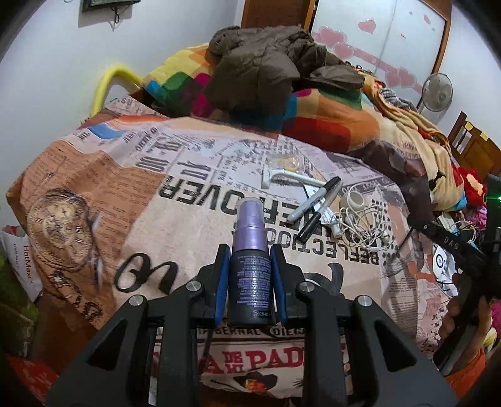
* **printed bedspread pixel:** (156, 193)
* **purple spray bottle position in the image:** (250, 251)
